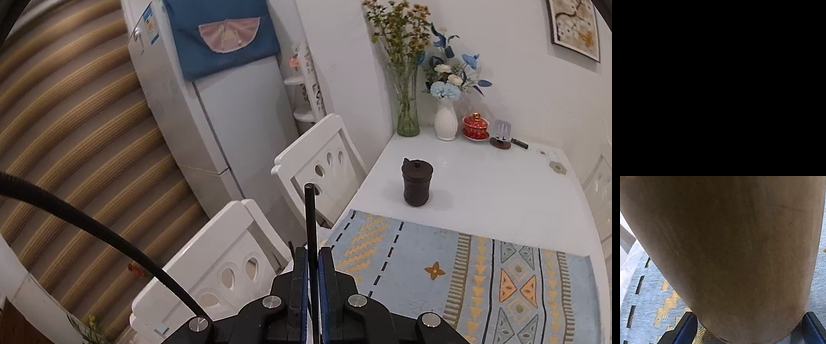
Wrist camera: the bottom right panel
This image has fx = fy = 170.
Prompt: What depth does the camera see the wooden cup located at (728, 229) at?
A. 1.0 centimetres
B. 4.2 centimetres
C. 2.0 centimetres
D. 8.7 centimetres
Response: B

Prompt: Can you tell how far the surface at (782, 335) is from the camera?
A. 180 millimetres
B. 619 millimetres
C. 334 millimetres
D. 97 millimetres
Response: D

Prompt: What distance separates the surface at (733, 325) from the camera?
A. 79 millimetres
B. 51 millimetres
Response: A

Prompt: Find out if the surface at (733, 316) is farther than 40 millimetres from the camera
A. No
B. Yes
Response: B

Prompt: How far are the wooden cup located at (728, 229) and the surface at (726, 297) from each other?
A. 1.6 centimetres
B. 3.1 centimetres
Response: B

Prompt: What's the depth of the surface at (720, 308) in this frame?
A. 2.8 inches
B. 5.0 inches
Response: A

